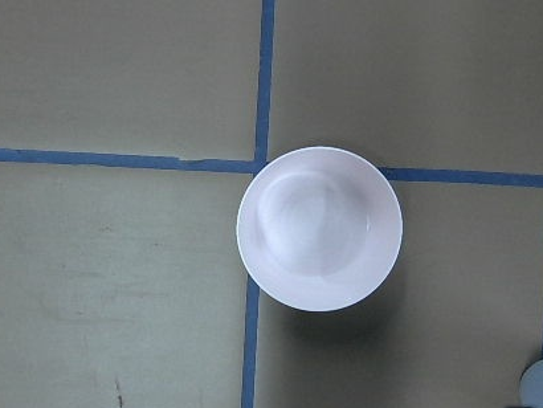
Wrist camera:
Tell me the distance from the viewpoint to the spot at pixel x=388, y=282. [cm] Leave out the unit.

49.0

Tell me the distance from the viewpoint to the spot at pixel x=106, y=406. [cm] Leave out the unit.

49.4

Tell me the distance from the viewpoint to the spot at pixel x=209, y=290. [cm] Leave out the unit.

48.8

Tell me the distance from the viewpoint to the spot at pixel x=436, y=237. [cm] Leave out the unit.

48.7

